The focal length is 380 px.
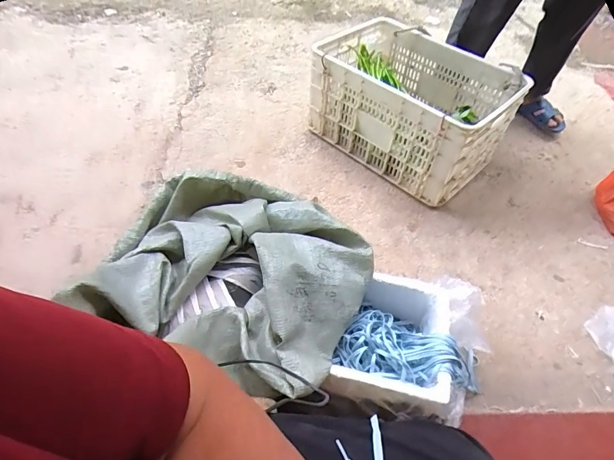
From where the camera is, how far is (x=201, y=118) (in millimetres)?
1490

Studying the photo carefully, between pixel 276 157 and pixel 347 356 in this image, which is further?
pixel 276 157

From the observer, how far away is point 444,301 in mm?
785

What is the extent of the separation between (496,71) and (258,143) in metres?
0.81

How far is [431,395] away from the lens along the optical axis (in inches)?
25.91

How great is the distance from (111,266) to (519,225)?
1.11 m

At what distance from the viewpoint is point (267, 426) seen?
0.985 feet

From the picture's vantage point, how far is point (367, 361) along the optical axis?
0.76 metres

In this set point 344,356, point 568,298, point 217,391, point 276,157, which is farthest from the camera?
point 276,157

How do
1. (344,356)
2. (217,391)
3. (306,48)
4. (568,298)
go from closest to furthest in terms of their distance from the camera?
(217,391) < (344,356) < (568,298) < (306,48)

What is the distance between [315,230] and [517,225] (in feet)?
2.27

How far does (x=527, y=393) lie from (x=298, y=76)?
53.06 inches

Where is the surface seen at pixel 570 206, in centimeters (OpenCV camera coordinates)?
(83.9, -7.4, 120.2)

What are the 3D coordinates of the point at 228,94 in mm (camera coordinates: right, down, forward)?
(-337, -582, 1635)

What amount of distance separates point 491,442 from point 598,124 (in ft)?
4.43

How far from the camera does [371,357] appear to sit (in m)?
0.76

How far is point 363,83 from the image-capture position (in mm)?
1099

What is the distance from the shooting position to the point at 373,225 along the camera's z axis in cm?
113.3

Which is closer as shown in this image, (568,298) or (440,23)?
(568,298)

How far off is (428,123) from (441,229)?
0.32 meters

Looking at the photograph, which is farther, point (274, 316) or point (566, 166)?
point (566, 166)

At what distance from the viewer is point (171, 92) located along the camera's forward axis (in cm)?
166.4

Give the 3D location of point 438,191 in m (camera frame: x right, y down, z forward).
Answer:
(0.397, -0.115, 1.141)
